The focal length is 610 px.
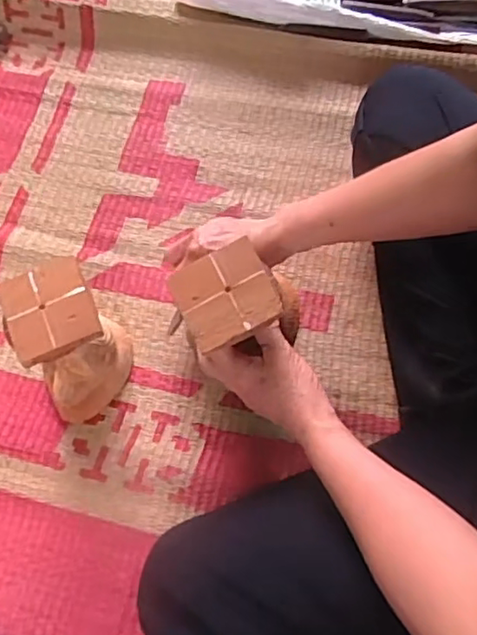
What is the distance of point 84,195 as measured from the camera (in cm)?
74.1

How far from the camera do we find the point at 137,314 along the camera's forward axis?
27.30 inches

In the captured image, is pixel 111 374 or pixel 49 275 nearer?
pixel 49 275

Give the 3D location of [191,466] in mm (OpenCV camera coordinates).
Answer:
(-45, 146, 633)

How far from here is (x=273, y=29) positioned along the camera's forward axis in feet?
2.459

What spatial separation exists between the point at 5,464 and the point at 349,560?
37.1 cm

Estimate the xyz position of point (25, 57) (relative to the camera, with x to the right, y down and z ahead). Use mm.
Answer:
(-282, -349, 809)

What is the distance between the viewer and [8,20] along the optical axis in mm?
810

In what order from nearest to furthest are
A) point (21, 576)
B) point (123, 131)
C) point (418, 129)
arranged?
point (418, 129) < point (21, 576) < point (123, 131)

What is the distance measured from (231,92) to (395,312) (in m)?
0.357

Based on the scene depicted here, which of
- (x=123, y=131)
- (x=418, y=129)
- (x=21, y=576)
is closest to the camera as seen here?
(x=418, y=129)

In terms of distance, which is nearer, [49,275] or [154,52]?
[49,275]

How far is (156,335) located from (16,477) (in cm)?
19.6

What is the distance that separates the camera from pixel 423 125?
567 millimetres

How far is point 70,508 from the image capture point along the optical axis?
639mm

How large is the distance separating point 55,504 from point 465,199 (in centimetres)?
48.6

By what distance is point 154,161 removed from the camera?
74.2 cm

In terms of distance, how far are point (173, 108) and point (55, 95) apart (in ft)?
0.520

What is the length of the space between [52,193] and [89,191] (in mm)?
46

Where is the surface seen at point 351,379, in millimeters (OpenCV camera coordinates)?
(120, 62, 640)

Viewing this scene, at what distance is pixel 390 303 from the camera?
602 millimetres

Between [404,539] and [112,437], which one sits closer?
[404,539]

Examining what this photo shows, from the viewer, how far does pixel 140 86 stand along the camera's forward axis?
774mm
